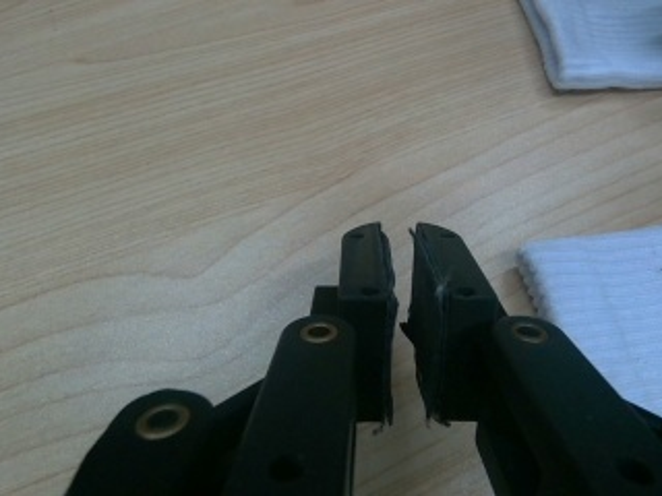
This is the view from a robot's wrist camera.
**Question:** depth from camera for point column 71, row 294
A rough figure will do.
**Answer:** approx. 135 mm

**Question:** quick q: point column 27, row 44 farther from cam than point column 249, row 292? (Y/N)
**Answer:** Y

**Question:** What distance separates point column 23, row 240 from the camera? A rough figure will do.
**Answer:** approx. 144 mm

